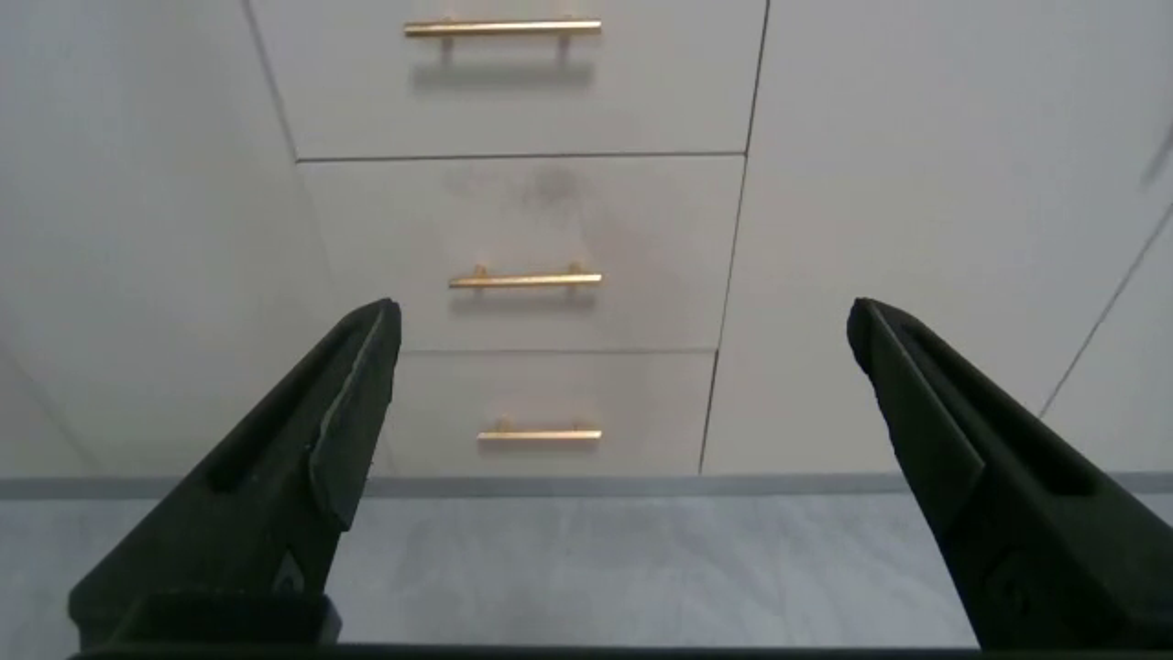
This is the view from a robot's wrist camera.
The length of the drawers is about 0.412 m.
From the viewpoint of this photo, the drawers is 0.602 m away.
